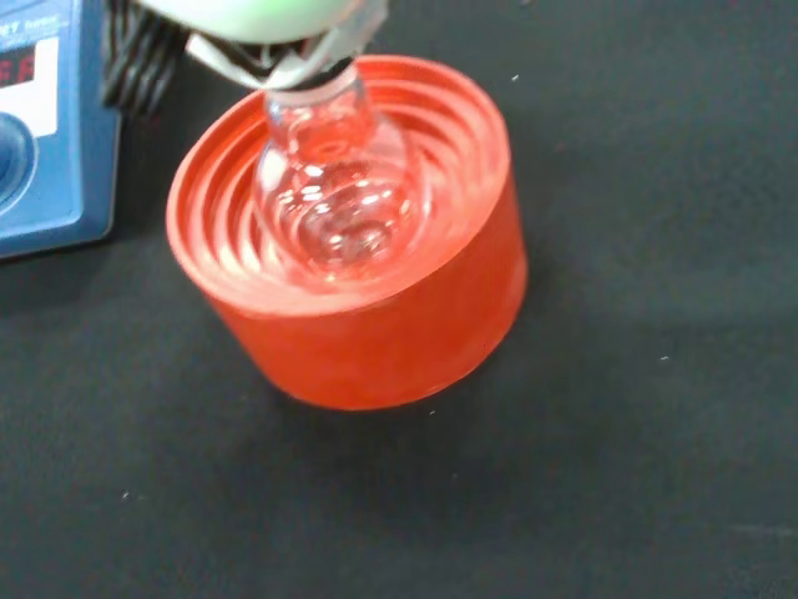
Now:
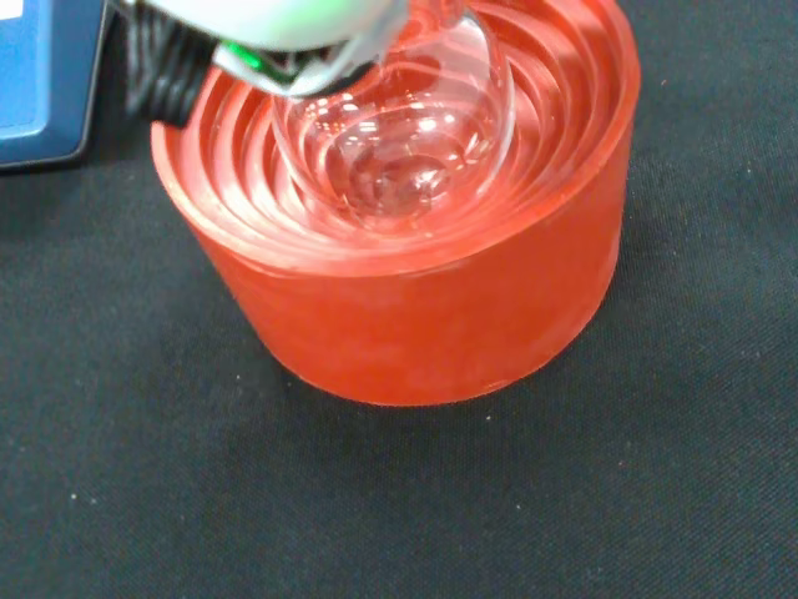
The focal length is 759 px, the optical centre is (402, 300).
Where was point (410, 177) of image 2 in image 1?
[360, 238]
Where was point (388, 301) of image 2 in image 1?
[344, 330]
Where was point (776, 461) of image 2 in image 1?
[638, 427]
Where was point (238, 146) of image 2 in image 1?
[231, 225]
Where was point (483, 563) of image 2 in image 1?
[429, 517]
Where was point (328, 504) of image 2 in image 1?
[315, 485]
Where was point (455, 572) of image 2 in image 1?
[410, 525]
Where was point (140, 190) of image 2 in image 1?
[157, 258]
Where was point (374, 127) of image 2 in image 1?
[330, 205]
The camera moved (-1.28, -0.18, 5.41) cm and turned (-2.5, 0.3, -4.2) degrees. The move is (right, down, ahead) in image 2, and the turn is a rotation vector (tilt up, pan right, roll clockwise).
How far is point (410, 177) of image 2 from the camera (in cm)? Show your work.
Same point in image 1: (360, 238)
Lens distortion: small
Without the rotation = (360, 238) rotated by (2.5, -0.3, 4.2) degrees = (362, 201)
Shift in x = 362 - 410 = -48 px
Pixels from centre = 362 - 402 = -40 px
Depth = (focal length · move right - pixels from centre · move ahead) / shift = (759 · (-1.28) - (-40) · 5.41) / (-48) = (-971.52 - (-216.4)) / (-48) = -755.12 / (-48) = 15.7 cm
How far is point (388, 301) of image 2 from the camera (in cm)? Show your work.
Same point in image 1: (344, 330)
Lens distortion: small
Without the rotation = (344, 330) rotated by (2.5, -0.3, 4.2) degrees = (339, 292)
Shift in x = 339 - 388 = -49 px
Pixels from centre = 339 - 402 = -63 px
Depth = (focal length · move right - pixels from centre · move ahead) / shift = (759 · (-1.28) - (-63) · 5.41) / (-49) = (-971.52 - (-340.83)) / (-49) = -630.69 / (-49) = 12.9 cm
